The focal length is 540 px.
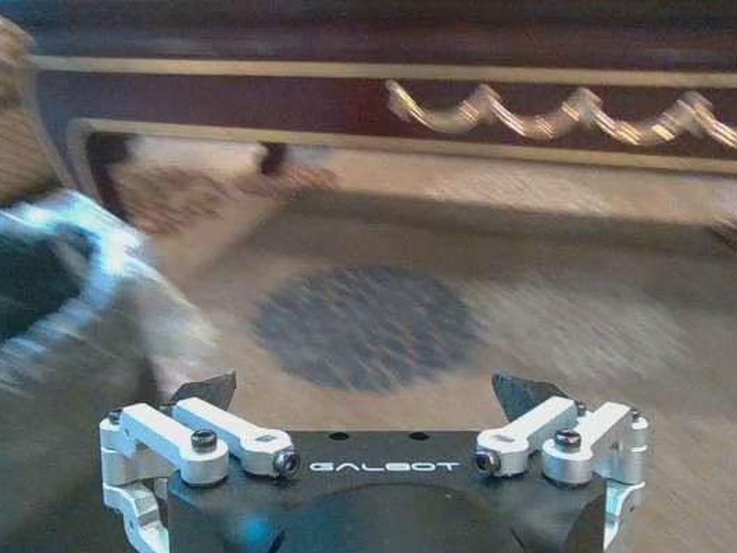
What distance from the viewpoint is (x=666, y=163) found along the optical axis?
0.631 meters

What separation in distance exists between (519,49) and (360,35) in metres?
0.187

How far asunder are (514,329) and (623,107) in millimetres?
390

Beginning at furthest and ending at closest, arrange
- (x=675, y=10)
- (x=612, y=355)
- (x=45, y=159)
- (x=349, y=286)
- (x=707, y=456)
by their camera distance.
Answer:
(x=45, y=159) > (x=349, y=286) > (x=612, y=355) > (x=707, y=456) > (x=675, y=10)

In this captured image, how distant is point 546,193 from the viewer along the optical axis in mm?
1434

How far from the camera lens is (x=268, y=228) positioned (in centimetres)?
123.6

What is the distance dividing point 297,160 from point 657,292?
1.091 meters

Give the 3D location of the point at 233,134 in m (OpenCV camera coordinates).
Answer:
(-0.193, -0.204, 0.762)

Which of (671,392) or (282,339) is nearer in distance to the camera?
(671,392)

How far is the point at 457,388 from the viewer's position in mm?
761

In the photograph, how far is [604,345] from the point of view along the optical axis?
0.850 m

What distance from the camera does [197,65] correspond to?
72.4 cm

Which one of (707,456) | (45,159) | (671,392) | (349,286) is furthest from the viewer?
(45,159)

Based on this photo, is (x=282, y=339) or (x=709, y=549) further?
(x=282, y=339)

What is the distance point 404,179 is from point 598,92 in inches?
36.78

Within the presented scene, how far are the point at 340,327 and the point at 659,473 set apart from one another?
475 millimetres

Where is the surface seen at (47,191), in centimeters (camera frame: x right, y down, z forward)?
(-85.9, -22.9, 139.6)

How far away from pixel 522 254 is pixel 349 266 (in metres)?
0.354

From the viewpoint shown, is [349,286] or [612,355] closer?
[612,355]

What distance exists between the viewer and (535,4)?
57.2 centimetres

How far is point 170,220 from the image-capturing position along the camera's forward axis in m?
1.285

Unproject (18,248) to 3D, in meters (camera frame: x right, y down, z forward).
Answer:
(-0.277, -0.022, 0.413)

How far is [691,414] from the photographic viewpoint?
72.0 centimetres
